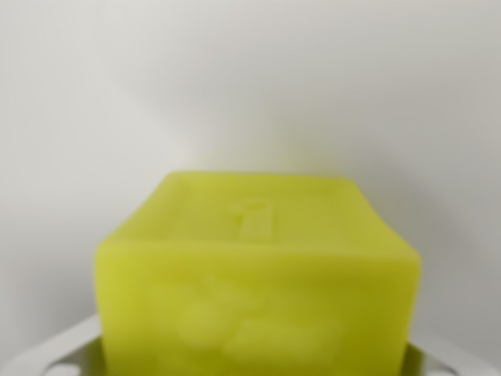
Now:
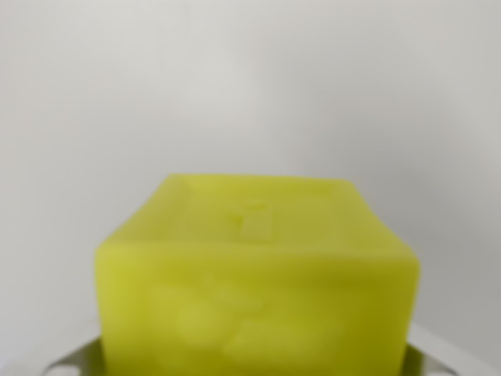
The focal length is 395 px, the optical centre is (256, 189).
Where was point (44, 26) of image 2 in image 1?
out of view
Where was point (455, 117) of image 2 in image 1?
out of view
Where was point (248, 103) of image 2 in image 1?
[239, 152]
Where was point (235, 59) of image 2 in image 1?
[200, 28]
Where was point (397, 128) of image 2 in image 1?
out of view
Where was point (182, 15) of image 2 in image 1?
out of view
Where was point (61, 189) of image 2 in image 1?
out of view
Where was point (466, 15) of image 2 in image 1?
out of view
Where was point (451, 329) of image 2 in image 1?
out of view
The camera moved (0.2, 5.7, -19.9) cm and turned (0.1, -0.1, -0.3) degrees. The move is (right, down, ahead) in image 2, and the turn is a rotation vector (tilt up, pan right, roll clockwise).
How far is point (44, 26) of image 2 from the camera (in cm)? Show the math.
Match in image 1: out of view, so can't triangulate
Depth ≈ 29.8 cm
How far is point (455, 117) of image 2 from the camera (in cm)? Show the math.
Match in image 1: out of view, so can't triangulate
Depth ≈ 32.0 cm
